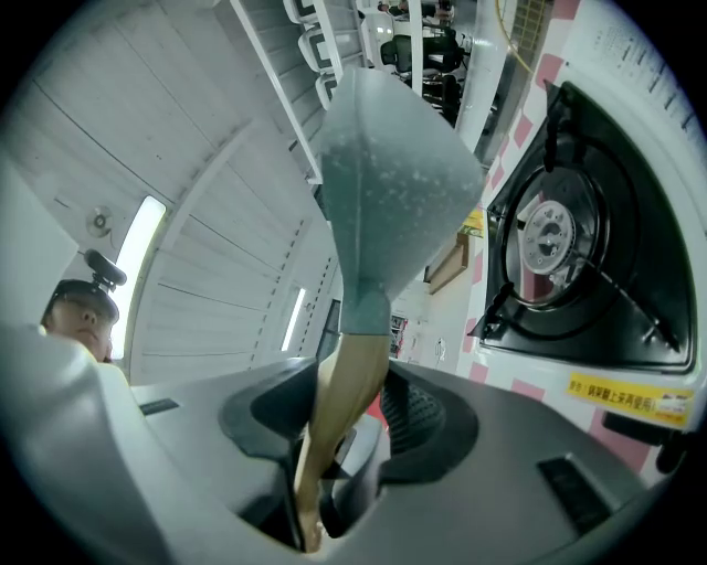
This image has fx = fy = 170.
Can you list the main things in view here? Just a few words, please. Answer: Spatula, gripper, gas stove, person in cap, ceiling lights, chairs
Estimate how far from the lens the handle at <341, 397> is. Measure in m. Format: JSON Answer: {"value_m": 0.07}
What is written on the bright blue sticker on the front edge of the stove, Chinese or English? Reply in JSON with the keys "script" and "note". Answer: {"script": "Chinese", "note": "The sticker is yellow, not bright blue."}
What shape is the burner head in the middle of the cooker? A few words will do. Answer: Round, like a disc
